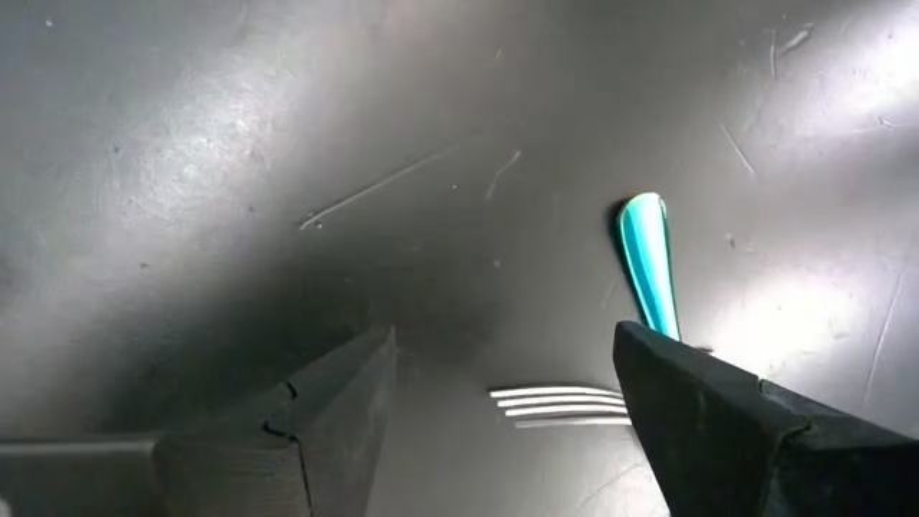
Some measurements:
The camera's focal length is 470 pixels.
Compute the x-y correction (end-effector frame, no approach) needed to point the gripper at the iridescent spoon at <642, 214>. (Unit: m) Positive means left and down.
[-0.046, -0.020]
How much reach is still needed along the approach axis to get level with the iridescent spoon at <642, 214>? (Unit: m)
0.046
